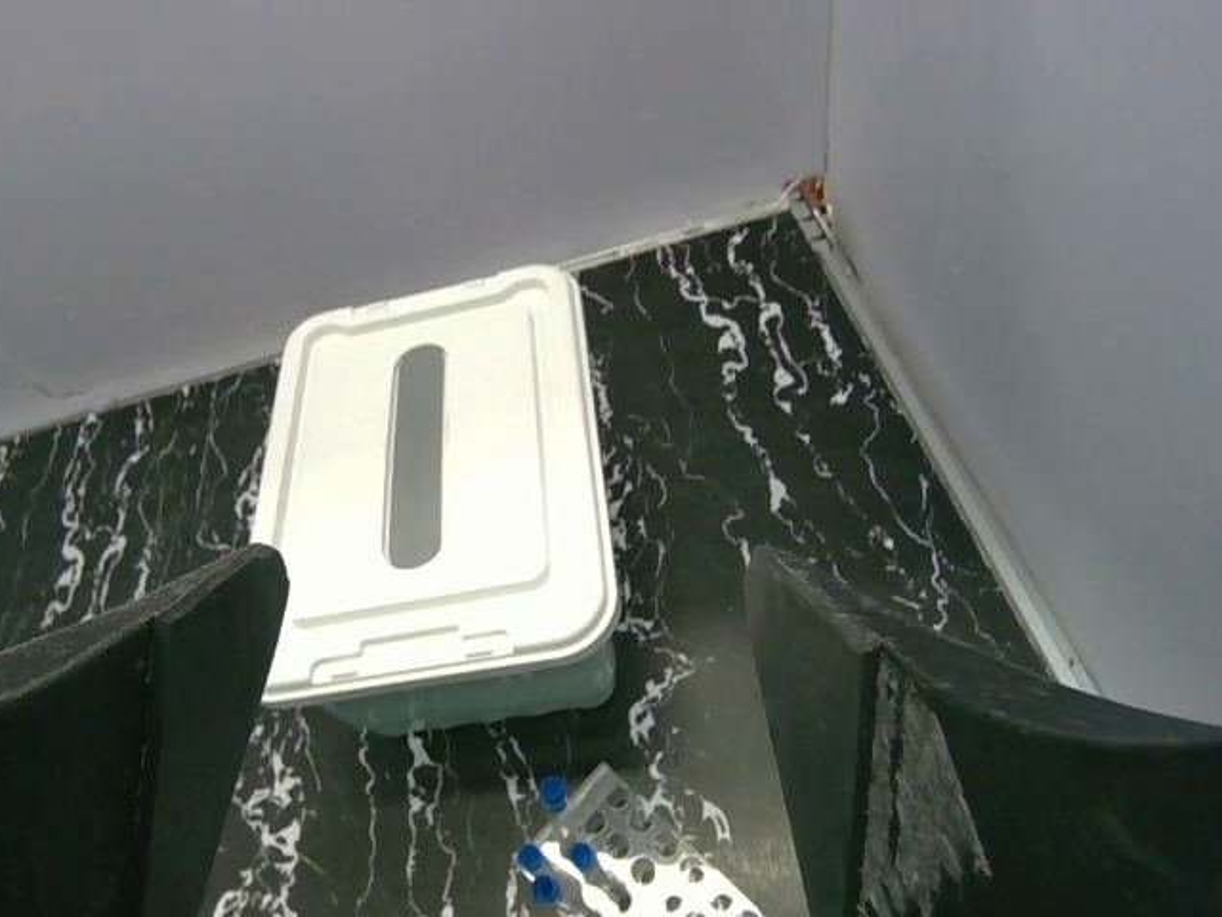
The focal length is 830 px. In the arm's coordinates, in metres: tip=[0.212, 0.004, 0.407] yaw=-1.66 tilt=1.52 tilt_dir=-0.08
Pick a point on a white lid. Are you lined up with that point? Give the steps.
White lid: pixel (424, 438)
Going straight down, the gripper lands at: (710, 915)
Gap right in the picture ≈ -0.128 m
Gap up in the picture ≈ 0.242 m
Picture right, in the arm's axes = (cos(yaw), sin(yaw)) = (cos(-1.66), sin(-1.66)) = (-0.089, -0.996)
Picture up, in the arm's axes = (-sin(yaw), cos(yaw)) = (0.996, -0.089)
Move = gap right * picture right + gap up * picture up = -0.128 * (-0.089, -0.996) + 0.242 * (0.996, -0.089) = (0.252, 0.106) m
New position = tip + move = (0.212, 0.004) + (0.252, 0.106) = (0.464, 0.110) m
Length of the move = sqrt(0.252^2 + 0.106^2) = 0.273 m
Lined up (within 0.02 m)? 0.273 >= 0.02, so no
